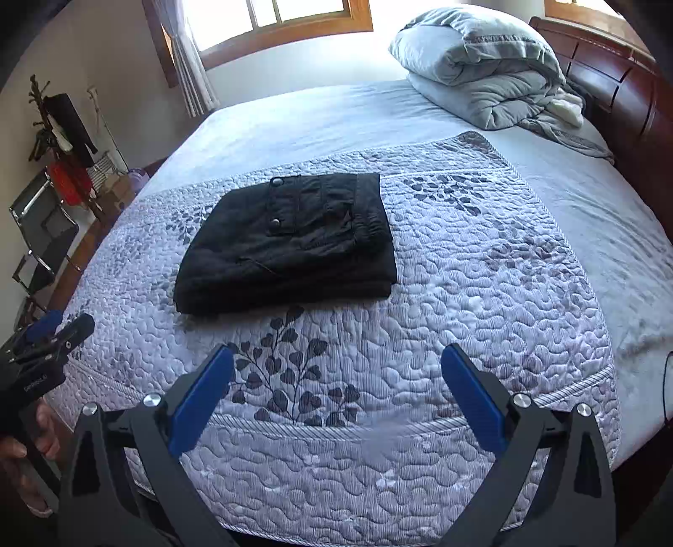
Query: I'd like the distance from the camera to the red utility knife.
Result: Red utility knife not visible
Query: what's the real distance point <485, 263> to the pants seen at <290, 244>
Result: 254 mm
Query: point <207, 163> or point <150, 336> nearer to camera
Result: Point <150, 336>
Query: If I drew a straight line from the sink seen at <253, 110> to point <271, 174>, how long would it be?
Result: No sink visible
